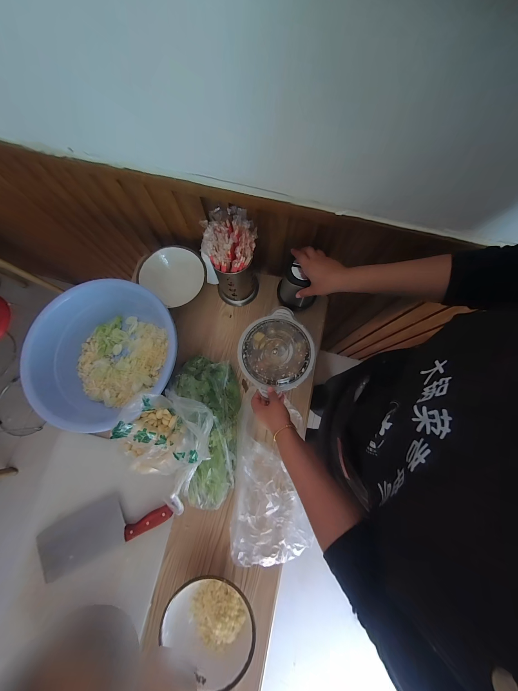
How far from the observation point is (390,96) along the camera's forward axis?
290 millimetres

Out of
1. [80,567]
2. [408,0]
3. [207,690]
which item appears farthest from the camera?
[80,567]

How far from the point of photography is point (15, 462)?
4.200 ft

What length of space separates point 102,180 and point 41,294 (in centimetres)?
151.9

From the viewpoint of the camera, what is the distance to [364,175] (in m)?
0.409

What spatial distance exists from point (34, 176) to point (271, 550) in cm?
100.6

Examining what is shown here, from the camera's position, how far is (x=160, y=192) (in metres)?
0.482

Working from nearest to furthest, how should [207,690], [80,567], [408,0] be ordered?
[408,0], [207,690], [80,567]

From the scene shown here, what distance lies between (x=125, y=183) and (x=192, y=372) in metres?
0.425

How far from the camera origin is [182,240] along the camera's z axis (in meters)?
0.644

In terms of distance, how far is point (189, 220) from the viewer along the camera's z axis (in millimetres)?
551

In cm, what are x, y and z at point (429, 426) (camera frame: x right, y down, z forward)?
(16.7, 7.9, 22.3)

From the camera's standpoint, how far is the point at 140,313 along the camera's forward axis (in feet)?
2.109

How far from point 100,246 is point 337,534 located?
105.8 cm

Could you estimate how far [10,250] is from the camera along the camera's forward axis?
1121 mm

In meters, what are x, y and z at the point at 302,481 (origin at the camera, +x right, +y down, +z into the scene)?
(0.065, 0.205, 0.342)

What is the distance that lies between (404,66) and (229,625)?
0.899m

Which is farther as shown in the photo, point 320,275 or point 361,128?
point 320,275

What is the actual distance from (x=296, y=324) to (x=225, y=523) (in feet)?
1.724

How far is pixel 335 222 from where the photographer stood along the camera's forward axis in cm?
44.4

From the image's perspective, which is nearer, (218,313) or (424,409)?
(424,409)

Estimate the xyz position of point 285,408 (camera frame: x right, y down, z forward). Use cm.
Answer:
(5.1, 12.5, 44.7)

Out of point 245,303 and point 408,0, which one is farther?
point 245,303
